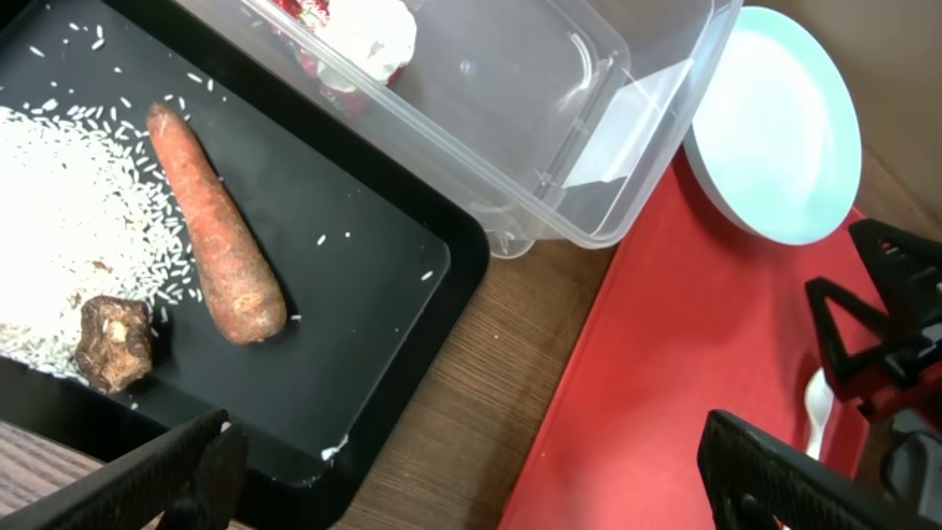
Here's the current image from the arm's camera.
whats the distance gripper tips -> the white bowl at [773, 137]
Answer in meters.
0.407 m

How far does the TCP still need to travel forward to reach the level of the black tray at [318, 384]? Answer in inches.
5.6 in

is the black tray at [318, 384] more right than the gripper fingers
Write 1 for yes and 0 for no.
0

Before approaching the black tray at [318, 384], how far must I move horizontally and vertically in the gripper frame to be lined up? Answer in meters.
left: 0.086 m, down: 0.108 m

